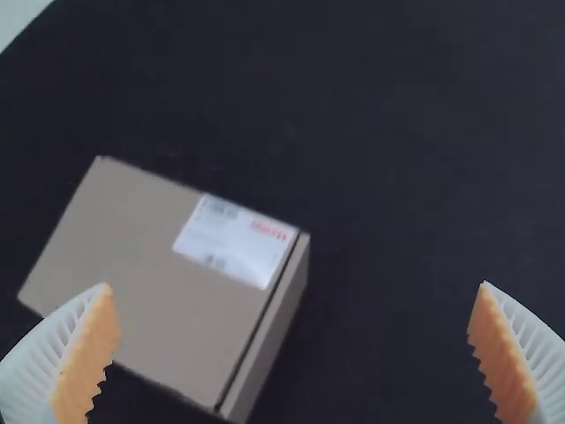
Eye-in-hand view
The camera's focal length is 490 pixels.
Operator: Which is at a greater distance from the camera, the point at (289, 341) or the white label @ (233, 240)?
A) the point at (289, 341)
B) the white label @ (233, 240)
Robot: A) the point at (289, 341)
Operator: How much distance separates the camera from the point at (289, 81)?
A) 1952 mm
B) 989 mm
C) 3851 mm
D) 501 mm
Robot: D) 501 mm
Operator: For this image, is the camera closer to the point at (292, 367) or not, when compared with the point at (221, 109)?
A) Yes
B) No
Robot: A) Yes
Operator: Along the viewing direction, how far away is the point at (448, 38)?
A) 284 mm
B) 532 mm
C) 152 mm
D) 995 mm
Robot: B) 532 mm
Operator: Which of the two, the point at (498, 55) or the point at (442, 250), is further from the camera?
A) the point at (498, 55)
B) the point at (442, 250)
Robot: A) the point at (498, 55)
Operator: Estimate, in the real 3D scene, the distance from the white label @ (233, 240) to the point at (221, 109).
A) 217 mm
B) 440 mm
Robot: A) 217 mm
